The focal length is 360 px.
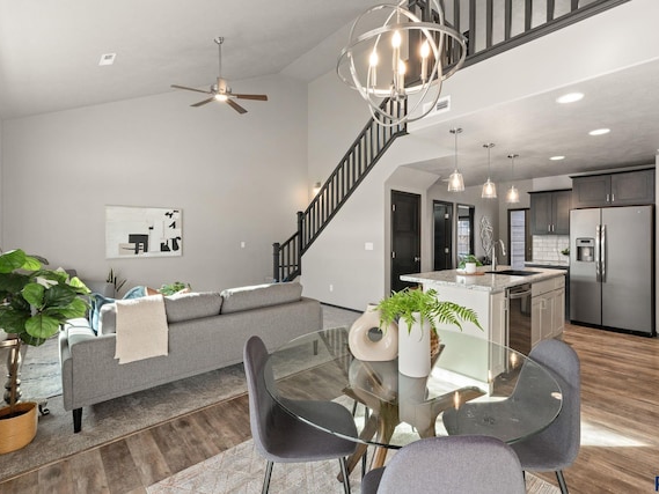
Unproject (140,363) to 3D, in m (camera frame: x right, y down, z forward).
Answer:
(-1.38, 0.86, 2.67)

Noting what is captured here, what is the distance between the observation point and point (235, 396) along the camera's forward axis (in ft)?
9.62

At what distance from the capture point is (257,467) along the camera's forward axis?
2012 mm

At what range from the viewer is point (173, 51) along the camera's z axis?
465cm

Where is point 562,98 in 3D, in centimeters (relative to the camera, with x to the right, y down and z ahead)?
(180, -115, 276)

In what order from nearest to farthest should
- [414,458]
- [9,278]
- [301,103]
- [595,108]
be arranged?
[414,458], [9,278], [595,108], [301,103]

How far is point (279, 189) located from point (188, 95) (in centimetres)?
258

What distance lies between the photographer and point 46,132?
17.9 ft

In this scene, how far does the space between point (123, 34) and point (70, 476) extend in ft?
12.7

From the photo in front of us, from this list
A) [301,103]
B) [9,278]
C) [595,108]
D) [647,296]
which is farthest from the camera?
[301,103]

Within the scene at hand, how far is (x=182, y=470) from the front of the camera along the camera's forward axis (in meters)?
2.00

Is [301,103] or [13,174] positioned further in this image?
[301,103]

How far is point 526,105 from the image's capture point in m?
2.91

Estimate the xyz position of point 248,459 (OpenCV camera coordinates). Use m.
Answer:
(-0.47, 1.23, 2.09)

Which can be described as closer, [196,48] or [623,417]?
[623,417]

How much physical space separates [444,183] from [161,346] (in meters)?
6.17

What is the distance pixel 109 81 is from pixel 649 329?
779cm

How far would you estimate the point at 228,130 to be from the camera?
7.34 metres

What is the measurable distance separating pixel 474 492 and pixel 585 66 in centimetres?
282

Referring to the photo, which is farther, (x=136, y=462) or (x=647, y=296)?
(x=647, y=296)

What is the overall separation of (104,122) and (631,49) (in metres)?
6.70

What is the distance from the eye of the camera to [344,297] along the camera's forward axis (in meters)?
6.37

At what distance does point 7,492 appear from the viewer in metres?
1.86
